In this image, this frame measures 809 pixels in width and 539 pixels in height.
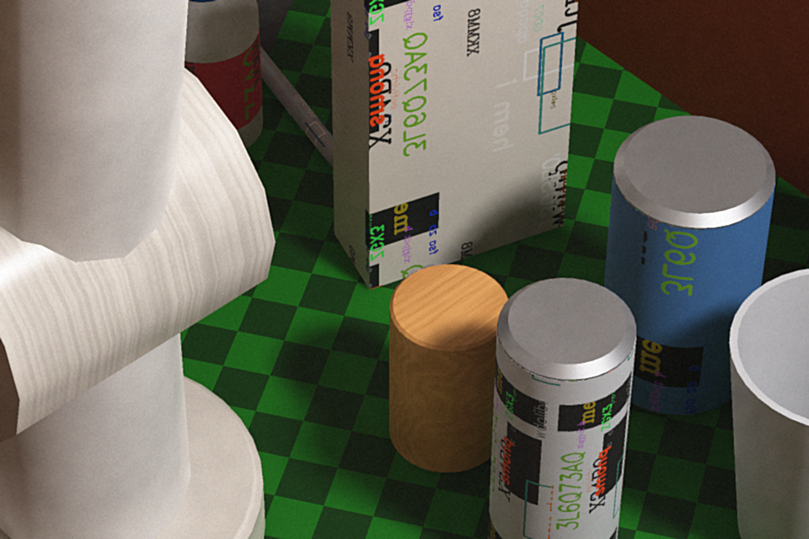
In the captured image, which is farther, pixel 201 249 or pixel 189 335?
pixel 189 335

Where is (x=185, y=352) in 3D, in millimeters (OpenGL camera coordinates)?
(-96, -36, -1245)

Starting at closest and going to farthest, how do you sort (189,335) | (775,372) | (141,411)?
(141,411) < (775,372) < (189,335)

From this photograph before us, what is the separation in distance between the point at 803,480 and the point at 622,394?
82 mm

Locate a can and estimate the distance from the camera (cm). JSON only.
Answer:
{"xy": [687, 253], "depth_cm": 114.5}

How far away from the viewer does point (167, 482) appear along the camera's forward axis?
1116 millimetres

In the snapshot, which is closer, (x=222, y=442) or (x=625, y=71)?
(x=222, y=442)

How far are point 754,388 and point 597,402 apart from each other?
0.205 ft

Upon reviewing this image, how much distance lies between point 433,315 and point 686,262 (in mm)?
105

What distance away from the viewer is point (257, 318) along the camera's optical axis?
126.0 cm

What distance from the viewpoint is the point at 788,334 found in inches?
45.06

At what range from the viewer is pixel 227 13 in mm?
1280

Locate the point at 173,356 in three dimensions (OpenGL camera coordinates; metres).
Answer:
(-0.088, -0.033, -1.080)

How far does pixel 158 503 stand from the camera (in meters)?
1.116

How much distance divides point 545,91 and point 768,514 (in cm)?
21.9

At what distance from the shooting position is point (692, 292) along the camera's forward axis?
3.808ft

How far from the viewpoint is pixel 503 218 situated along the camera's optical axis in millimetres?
1279

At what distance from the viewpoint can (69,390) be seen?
3.334ft
